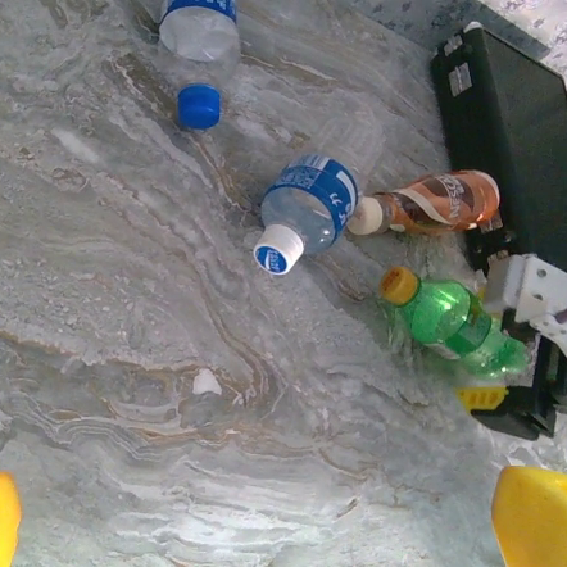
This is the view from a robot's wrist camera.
[request] To get the green bottle at pixel x=447, y=317 onto the brownish-orange bottle at pixel x=461, y=199, is the required image direction down or up? Return JSON.
[reply] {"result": "up"}
[request] If the camera stays put, does the brownish-orange bottle at pixel x=461, y=199 need to go right or left to end up horizontally centred? Return JSON.
[reply] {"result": "left"}
[request] Is the gripper to the right or left of the yellow cap at pixel x=400, y=282 in the image? Return JSON.
[reply] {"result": "left"}
[request] From the camera's perspective, does the hand sit right or left of the green bottle at pixel x=447, y=317? Return JSON.
[reply] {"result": "left"}
